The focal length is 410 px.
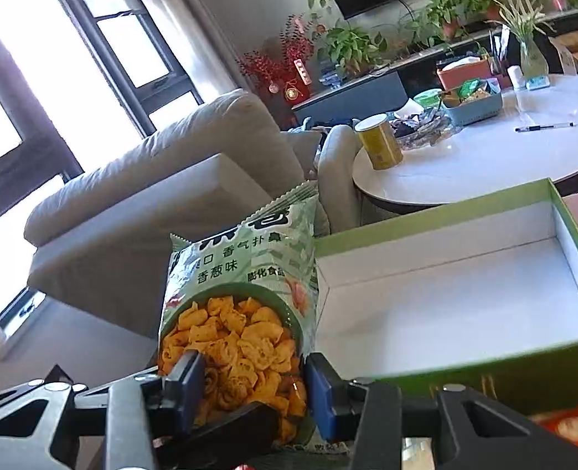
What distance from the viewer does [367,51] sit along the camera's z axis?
2149mm

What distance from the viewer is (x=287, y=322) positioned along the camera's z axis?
14.4 cm

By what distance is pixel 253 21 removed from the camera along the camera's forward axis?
2322 millimetres

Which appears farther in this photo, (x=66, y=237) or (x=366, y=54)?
(x=366, y=54)

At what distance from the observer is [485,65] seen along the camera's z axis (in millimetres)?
1062

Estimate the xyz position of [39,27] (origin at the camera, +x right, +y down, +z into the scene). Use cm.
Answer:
(-109.3, -96.5, 143.4)

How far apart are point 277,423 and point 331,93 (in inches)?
91.55

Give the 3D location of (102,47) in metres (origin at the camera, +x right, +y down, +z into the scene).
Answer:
(-0.875, -0.926, 1.701)

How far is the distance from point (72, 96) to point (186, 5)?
104.1 cm

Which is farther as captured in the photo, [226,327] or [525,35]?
[525,35]

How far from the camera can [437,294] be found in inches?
15.04

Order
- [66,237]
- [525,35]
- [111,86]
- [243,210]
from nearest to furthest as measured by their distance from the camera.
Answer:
1. [243,210]
2. [66,237]
3. [525,35]
4. [111,86]

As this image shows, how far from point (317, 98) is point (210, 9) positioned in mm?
917

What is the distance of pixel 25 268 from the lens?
1.15 m

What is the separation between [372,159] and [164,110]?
145.4 centimetres

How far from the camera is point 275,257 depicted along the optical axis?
0.16m

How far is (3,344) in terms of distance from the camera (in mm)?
865

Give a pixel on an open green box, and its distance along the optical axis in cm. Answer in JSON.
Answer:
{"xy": [525, 376], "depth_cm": 20.6}
